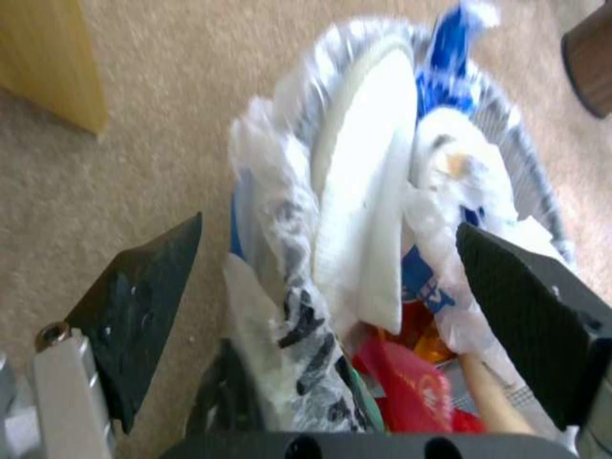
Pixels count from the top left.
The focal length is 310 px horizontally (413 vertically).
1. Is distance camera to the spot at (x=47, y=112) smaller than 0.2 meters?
nope
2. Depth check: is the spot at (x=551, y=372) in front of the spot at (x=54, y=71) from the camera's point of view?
yep
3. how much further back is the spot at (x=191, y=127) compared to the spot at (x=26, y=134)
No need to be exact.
0.09 meters
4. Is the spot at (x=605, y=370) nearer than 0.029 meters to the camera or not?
nope
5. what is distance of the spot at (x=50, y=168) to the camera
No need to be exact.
0.35 meters
